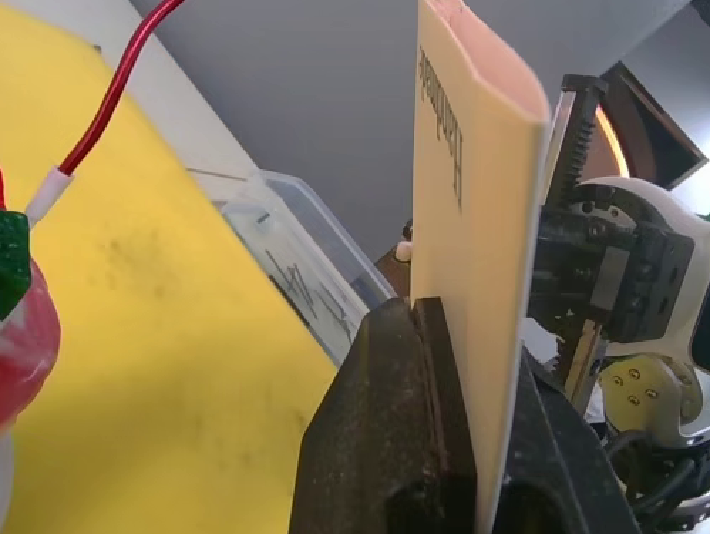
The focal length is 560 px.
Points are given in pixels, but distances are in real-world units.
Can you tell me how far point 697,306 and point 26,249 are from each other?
179 millimetres

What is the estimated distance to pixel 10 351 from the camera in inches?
4.83

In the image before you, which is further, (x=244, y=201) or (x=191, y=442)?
(x=244, y=201)

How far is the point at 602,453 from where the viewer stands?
0.063 metres

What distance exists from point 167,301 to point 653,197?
24.8 centimetres

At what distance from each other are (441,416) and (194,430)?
0.224m

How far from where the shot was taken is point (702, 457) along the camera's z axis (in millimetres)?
299

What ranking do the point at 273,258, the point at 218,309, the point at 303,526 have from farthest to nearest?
the point at 273,258 > the point at 218,309 > the point at 303,526

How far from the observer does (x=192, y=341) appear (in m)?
0.310

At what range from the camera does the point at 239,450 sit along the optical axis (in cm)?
27.5

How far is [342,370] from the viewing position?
0.073 meters

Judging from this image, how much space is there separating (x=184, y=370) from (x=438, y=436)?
247 mm

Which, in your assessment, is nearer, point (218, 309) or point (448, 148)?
point (448, 148)

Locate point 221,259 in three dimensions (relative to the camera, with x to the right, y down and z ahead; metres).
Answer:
(-0.094, -0.005, 0.399)

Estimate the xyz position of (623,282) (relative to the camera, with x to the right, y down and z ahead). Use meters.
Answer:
(0.082, 0.005, 0.167)

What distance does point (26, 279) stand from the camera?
0.384 feet

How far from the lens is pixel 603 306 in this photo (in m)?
0.171

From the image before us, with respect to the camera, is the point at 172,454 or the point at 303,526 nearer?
the point at 303,526

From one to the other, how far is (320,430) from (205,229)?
364mm

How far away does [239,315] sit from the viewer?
370 millimetres

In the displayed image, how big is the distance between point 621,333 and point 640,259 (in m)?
0.024

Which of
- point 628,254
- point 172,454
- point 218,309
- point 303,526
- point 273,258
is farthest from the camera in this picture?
point 273,258

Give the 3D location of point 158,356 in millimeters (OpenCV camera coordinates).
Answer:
(-96, 44, 277)
